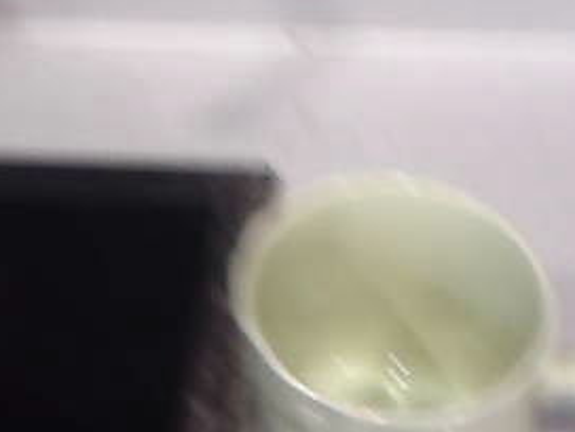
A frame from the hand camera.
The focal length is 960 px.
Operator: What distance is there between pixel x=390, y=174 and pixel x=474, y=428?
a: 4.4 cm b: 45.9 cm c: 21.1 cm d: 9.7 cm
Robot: c
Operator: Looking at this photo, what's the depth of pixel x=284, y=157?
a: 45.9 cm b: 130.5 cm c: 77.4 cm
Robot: a
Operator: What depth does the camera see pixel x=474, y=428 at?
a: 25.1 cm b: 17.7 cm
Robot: a
